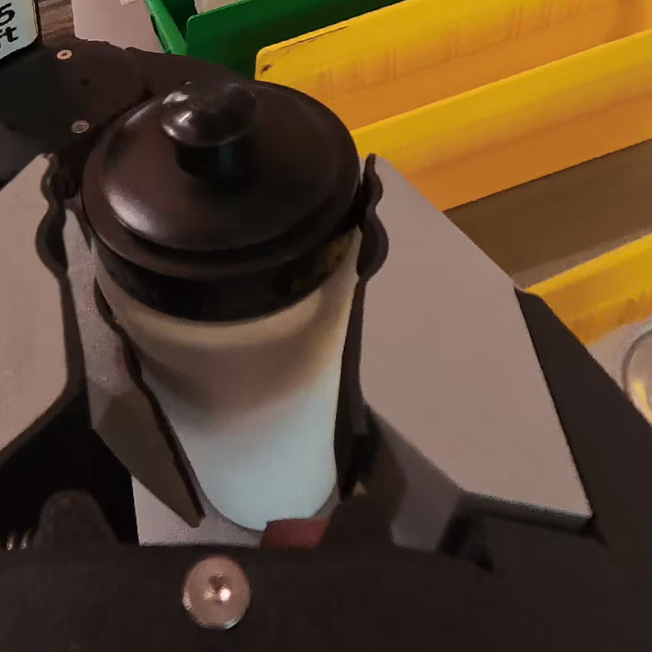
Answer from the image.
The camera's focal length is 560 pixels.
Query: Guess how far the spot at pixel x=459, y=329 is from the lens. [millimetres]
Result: 90mm or so.
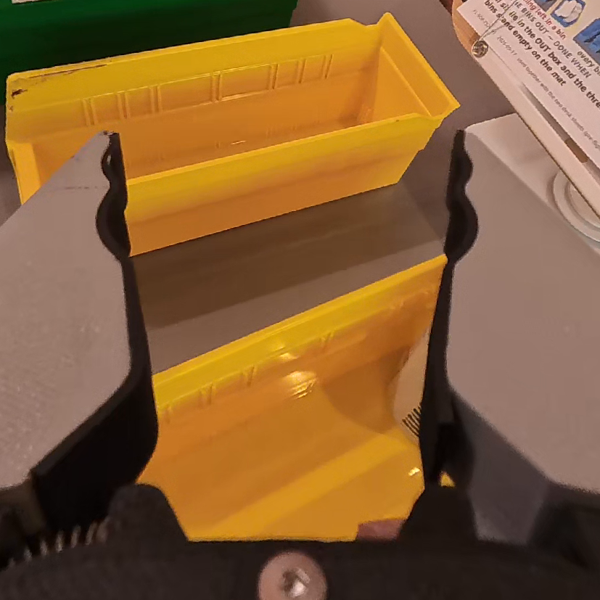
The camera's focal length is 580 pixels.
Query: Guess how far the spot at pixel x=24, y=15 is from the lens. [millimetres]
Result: 381mm or so.
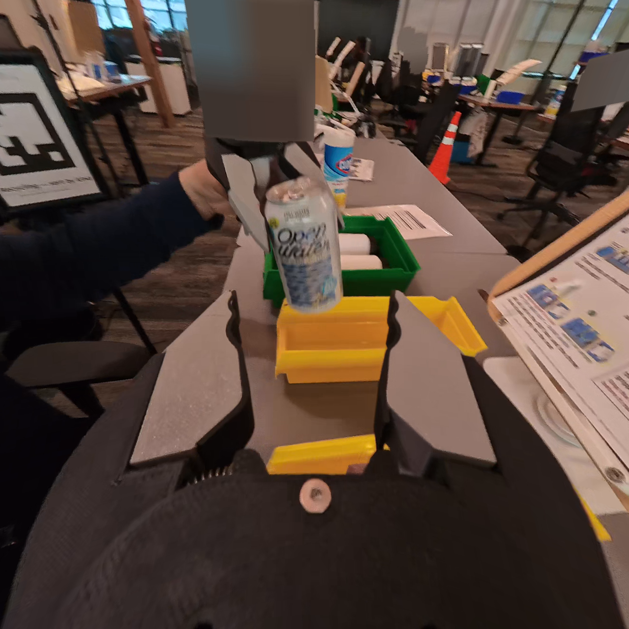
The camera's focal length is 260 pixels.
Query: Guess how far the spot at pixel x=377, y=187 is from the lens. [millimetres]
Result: 1038mm or so.
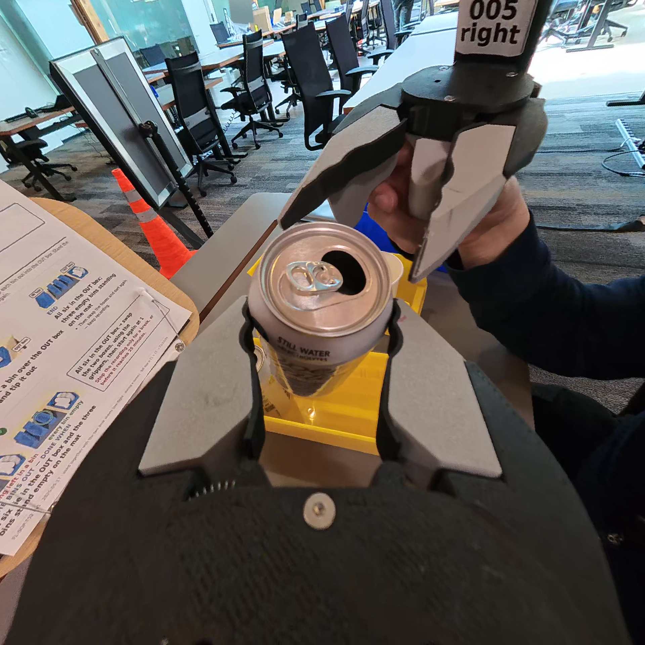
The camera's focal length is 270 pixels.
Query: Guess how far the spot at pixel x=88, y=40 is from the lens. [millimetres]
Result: 4951mm or so.
